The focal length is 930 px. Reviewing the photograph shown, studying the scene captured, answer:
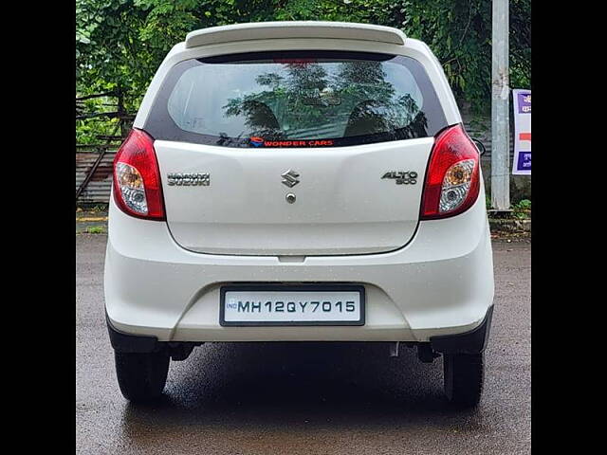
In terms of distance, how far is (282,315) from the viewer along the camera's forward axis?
369cm

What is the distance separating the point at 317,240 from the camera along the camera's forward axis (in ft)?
12.1

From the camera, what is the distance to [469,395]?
4.12 meters

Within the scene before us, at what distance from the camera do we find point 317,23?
12.8 ft

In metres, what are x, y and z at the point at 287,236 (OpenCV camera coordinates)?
(-0.06, 0.04, 3.69)

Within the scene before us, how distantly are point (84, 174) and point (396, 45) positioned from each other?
10594 millimetres

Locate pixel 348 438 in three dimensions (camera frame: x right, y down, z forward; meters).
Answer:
(0.18, 0.86, 3.82)

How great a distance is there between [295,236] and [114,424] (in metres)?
1.21

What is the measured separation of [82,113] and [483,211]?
38.3 feet

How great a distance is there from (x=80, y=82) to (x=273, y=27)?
10582mm

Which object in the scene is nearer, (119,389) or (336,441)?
(336,441)

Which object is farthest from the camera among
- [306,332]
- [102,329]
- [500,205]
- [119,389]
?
[500,205]

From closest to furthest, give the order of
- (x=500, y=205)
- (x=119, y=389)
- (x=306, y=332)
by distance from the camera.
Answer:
(x=306, y=332) → (x=119, y=389) → (x=500, y=205)

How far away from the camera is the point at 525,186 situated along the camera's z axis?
13.1 m

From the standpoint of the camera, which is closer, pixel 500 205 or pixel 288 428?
pixel 288 428

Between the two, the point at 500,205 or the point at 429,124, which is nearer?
the point at 429,124

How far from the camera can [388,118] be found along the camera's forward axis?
12.5 feet

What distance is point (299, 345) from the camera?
17.9 feet

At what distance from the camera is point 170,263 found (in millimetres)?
3701

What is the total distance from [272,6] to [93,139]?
3596mm

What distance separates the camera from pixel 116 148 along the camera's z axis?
46.1 feet

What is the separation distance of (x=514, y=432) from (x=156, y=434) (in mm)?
1508

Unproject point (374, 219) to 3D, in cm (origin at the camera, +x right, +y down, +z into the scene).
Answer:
(28, -3, 368)
